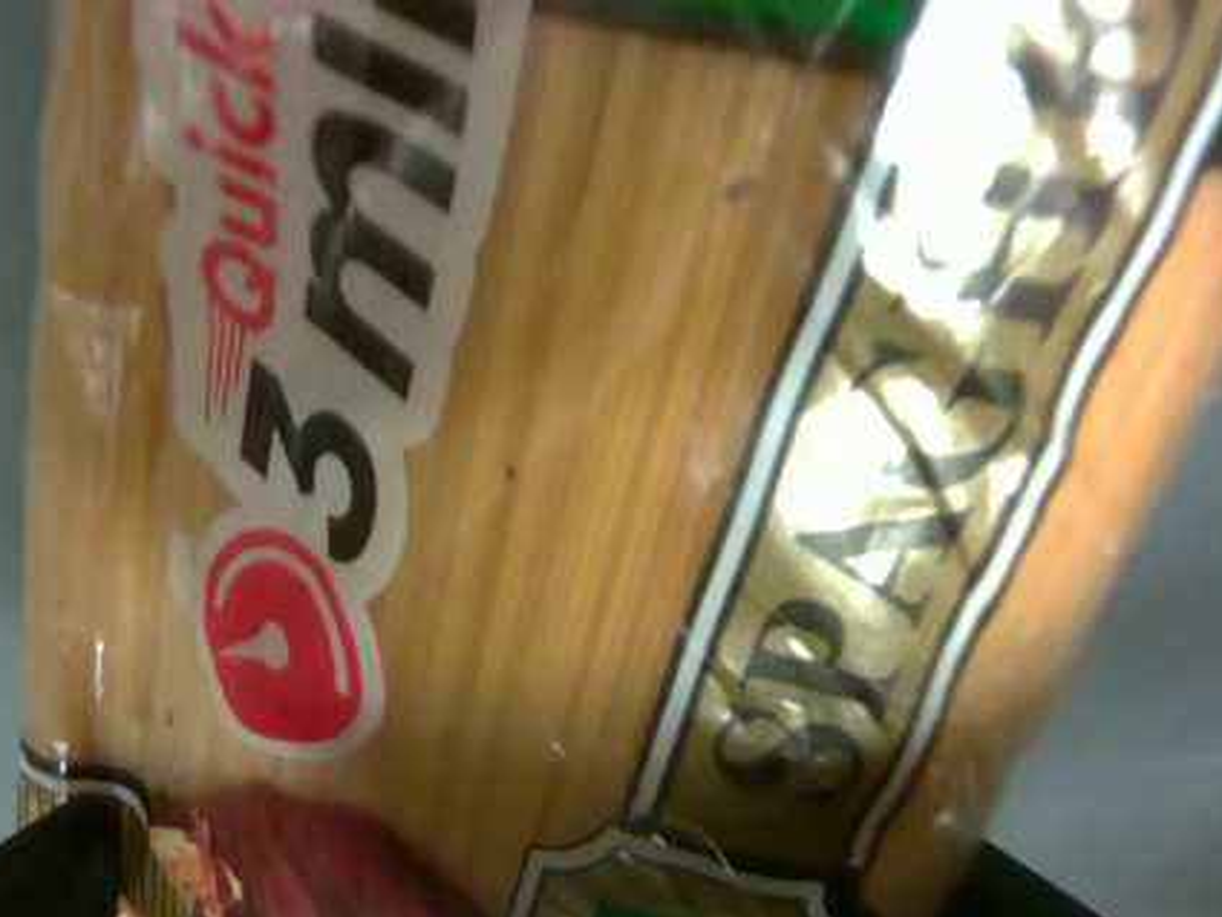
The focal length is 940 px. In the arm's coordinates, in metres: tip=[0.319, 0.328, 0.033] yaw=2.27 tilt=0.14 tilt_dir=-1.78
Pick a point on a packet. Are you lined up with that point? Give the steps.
Packet: pixel (514, 546)
Spot straight below the gripper: (478, 771)
Gap right in the image ≈ 0.006 m
Gap up in the image ≈ 0.042 m
Image right, in the arm's axes = (cos(yaw), sin(yaw)) = (cos(2.27), sin(2.27)) = (-0.644, 0.765)
Image up, in the arm's axes = (-sin(yaw), cos(yaw)) = (-0.765, -0.644)
Move = gap right × image right + gap up × image up = 0.006 × (-0.644, 0.765) + 0.042 × (-0.765, -0.644) = (-0.036, -0.022) m
Target = tip + move = (0.319, 0.328) + (-0.036, -0.022) = (0.283, 0.306) m
Distance to move = √((-0.036)² + (-0.022)²) = 0.042 m
Lined up (within 0.02 m)? 0.042 ≥ 0.02, so no
